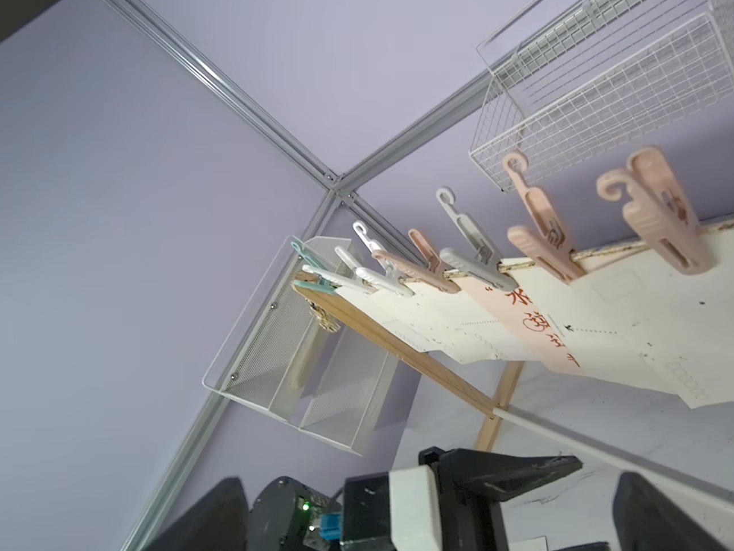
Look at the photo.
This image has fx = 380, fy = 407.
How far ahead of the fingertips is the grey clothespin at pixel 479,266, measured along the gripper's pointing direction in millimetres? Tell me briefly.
The grey clothespin at pixel 479,266 is 159 mm ahead.
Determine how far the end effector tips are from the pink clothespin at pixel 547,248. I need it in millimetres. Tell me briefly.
Around 139 mm, I'd say.
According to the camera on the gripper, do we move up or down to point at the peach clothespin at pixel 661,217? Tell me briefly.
That's a move up.
